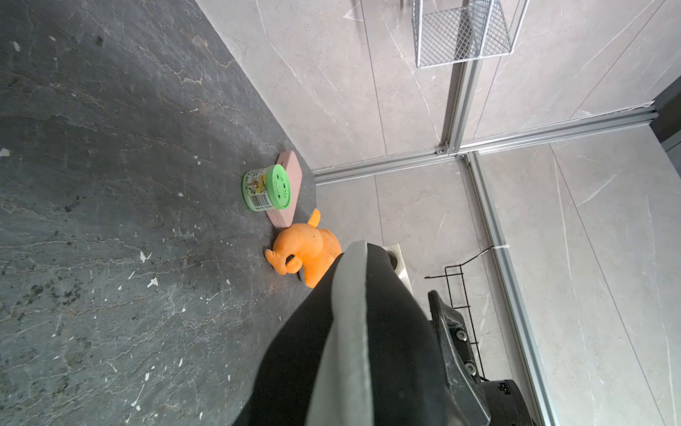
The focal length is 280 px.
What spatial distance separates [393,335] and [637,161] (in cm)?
98.3

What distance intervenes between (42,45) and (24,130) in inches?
2.49

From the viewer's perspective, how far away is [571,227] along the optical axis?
0.676 meters

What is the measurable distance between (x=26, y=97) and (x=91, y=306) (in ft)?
0.458

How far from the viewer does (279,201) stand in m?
0.438

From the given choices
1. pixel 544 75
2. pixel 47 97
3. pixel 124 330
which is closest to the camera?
pixel 47 97

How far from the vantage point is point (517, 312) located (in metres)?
0.633

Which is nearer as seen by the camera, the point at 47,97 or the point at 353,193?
the point at 47,97

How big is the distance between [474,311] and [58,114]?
775 millimetres

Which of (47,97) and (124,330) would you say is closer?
(47,97)

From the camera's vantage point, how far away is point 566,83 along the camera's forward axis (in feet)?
1.951

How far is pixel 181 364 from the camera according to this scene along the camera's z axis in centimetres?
28.1

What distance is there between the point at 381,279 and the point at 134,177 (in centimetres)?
26.9

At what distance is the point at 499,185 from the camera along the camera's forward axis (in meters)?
0.750

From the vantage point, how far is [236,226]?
0.404 metres

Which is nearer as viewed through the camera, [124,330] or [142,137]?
[124,330]

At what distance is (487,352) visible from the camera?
64.7 cm

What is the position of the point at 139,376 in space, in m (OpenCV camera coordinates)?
(-0.166, 0.126, 0.239)

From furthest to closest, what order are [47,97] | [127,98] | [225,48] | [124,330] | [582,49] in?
[582,49]
[225,48]
[127,98]
[124,330]
[47,97]

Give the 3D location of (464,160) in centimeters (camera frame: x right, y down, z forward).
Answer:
(36.9, -14.8, 80.0)

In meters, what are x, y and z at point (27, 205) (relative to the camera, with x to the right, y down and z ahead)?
(-0.199, -0.005, 0.182)

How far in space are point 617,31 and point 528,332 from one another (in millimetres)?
590

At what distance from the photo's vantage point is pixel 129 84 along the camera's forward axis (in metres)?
0.263
